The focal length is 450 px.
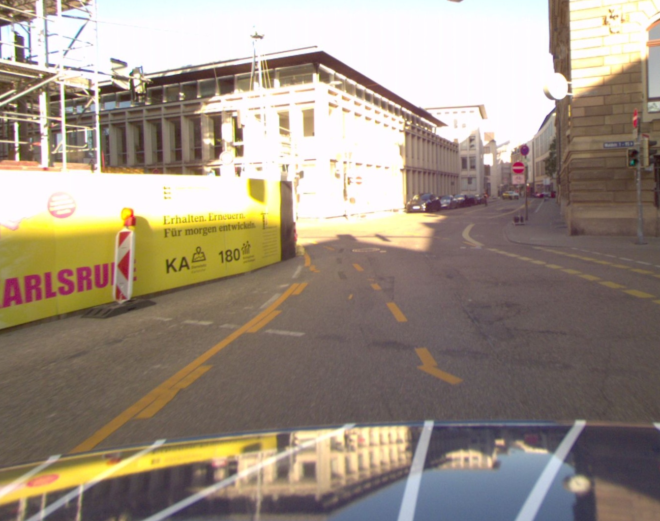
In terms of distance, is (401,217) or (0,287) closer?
(0,287)

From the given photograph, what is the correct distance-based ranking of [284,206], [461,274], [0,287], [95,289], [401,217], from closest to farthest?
[0,287] < [95,289] < [461,274] < [284,206] < [401,217]

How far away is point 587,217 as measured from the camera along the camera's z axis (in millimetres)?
13832

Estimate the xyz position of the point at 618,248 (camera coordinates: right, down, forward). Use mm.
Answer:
(8458, -241, 11710)

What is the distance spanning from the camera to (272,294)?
8.39 metres

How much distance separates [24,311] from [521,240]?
1253 cm

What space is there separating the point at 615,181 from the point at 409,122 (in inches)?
1234

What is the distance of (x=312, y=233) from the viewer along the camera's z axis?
20.7 meters

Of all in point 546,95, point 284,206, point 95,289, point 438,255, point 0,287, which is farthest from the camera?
point 546,95

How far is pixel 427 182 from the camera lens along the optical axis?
162 feet

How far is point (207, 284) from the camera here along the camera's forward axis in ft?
30.3

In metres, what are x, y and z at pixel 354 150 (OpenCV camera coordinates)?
(1.98, -7.94, 32.09)

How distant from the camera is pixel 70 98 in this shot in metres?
11.3

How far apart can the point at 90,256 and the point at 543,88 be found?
13.2m

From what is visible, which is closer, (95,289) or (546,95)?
(95,289)

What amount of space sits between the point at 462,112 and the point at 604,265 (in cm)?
6274

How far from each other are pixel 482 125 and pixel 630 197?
210 feet

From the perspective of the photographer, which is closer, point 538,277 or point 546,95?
point 538,277

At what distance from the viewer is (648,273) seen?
7.59 metres

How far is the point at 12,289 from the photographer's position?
675 cm

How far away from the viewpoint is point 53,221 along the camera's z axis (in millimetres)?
7121

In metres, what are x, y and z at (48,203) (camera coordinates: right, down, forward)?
(-3.65, -0.84, 7.02)

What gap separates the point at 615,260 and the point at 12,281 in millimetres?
10882
